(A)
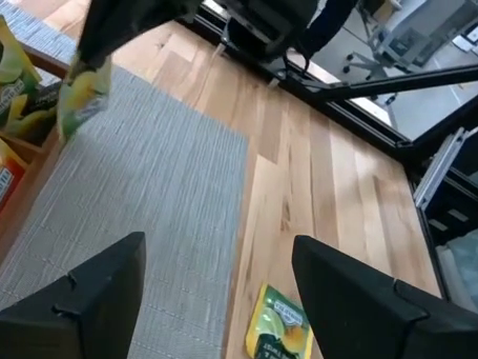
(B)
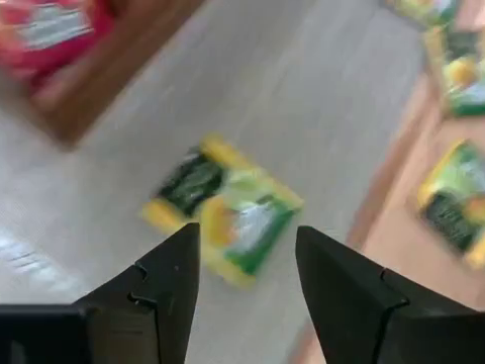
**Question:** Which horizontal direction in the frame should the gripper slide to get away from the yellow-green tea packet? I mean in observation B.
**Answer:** left

